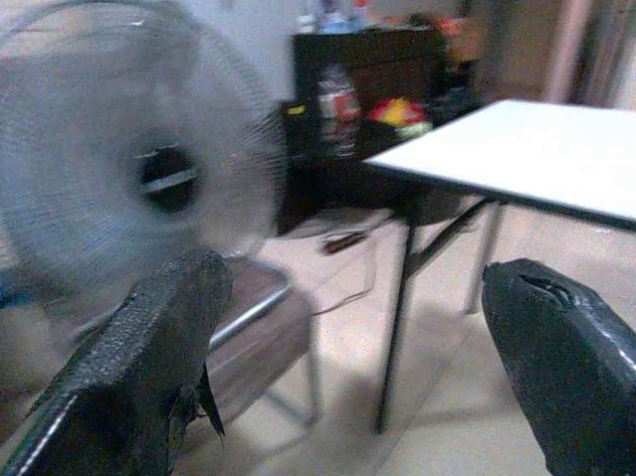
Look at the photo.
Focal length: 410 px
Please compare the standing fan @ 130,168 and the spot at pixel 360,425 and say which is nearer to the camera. standing fan @ 130,168
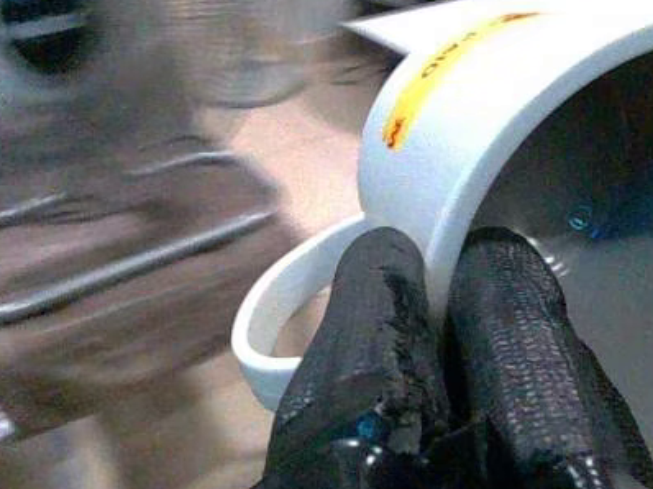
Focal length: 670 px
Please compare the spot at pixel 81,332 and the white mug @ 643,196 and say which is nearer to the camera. white mug @ 643,196
